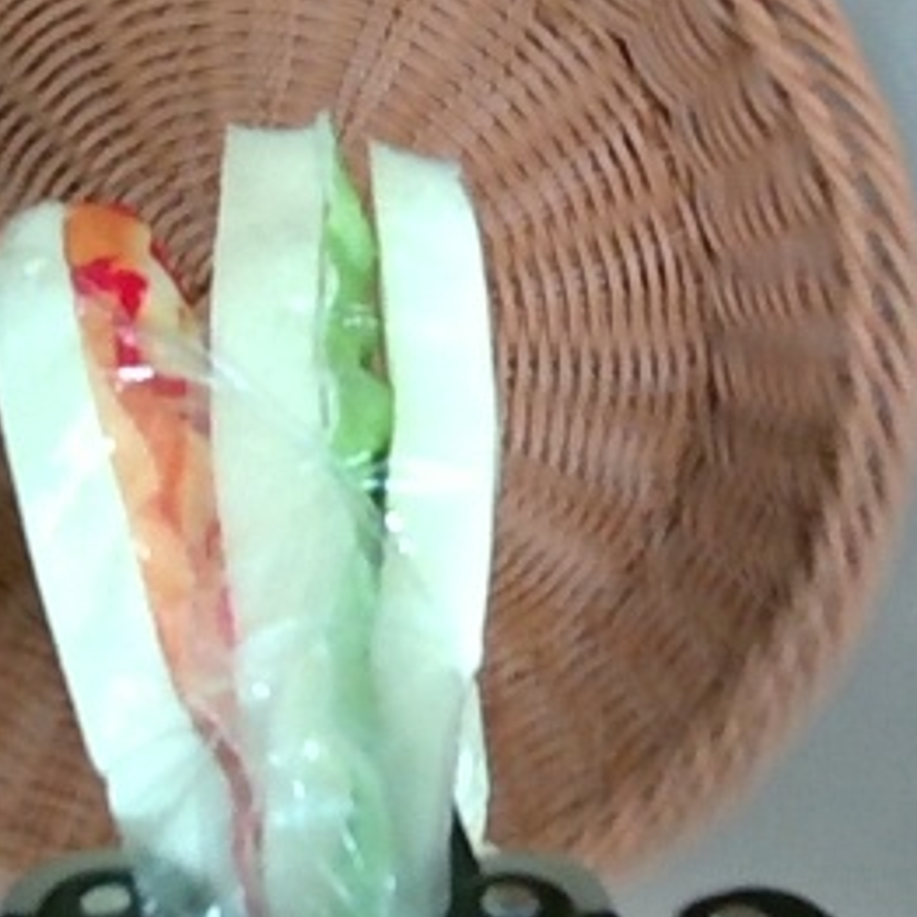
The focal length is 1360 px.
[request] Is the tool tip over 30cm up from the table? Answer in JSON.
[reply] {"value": false}
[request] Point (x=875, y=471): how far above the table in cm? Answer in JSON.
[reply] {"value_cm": 5.9}
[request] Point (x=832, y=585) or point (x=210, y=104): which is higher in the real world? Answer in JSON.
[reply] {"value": "point (x=832, y=585)"}
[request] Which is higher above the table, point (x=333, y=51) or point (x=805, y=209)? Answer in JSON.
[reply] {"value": "point (x=805, y=209)"}
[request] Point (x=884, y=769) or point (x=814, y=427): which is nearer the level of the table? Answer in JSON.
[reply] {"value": "point (x=884, y=769)"}
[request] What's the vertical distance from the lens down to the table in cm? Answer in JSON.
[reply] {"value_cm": 33.2}
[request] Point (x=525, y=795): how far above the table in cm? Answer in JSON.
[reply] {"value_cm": 4.2}
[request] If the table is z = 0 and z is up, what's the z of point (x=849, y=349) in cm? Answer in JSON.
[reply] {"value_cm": 5.9}
